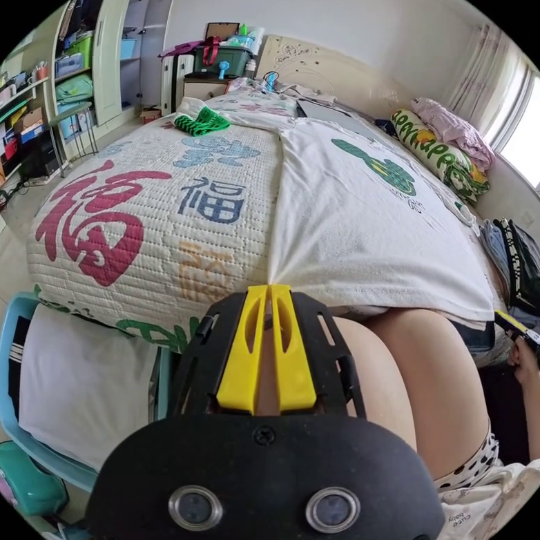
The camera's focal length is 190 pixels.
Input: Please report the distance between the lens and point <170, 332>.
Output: 28.4cm
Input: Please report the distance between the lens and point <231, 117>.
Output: 56.2cm
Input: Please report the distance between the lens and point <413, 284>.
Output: 26.2cm
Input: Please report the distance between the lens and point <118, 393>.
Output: 29.4cm
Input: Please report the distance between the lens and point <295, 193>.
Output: 33.0cm
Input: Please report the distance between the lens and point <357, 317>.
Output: 25.0cm
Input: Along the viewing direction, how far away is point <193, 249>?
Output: 23.4cm
